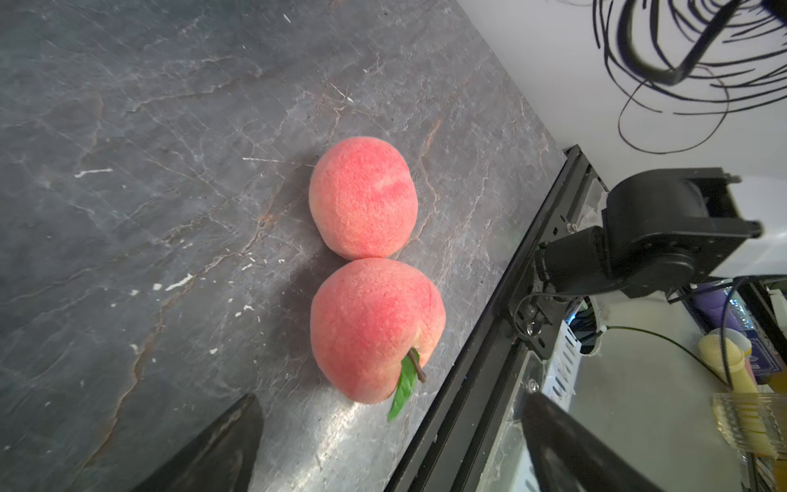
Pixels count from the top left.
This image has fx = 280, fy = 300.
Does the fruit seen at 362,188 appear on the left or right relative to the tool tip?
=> left
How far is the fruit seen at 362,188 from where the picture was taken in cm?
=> around 16.2cm
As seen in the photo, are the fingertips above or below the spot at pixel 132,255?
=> below
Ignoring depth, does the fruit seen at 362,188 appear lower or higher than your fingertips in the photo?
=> higher
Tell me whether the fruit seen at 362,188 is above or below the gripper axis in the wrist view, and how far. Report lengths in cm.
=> up 4.4cm
